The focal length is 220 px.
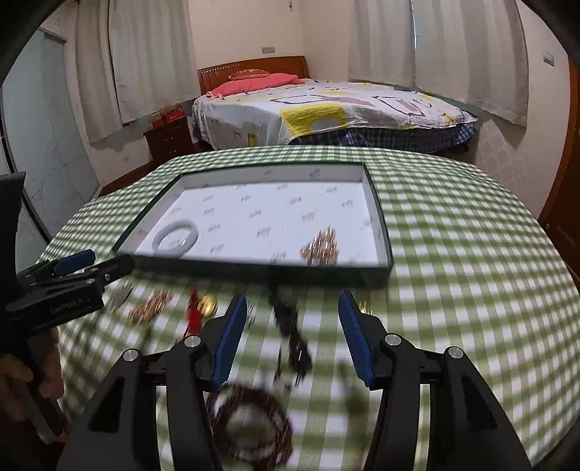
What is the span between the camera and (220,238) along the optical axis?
268 mm

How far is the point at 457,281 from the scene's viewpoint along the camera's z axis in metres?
0.184

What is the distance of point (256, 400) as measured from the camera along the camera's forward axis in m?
0.131

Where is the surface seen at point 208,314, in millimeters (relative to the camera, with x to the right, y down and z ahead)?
(-77, 65, 186)

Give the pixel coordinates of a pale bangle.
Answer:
[176, 237]

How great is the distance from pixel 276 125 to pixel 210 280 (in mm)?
501

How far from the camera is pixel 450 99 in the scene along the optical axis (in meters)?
1.011

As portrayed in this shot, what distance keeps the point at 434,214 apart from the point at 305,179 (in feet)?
0.674

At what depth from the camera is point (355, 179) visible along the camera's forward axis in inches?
13.09

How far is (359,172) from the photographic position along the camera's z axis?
0.325 metres

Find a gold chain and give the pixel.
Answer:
(150, 306)

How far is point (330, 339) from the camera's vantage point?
164mm

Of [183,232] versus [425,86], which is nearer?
[183,232]

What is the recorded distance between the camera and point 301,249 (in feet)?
0.789

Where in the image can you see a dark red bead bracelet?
[250, 424]

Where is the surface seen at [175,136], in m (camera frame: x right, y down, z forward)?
(-1.154, -1.046, 1.786)

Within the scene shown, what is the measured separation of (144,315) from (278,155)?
442 millimetres

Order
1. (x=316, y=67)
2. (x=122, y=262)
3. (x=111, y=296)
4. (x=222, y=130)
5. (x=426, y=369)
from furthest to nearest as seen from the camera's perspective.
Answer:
(x=316, y=67) > (x=222, y=130) > (x=111, y=296) > (x=122, y=262) > (x=426, y=369)

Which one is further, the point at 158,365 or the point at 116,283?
the point at 116,283

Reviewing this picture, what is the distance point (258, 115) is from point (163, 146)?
1719 mm

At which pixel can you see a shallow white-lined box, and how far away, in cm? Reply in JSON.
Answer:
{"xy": [374, 204], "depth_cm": 24.7}

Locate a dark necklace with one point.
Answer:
[292, 337]
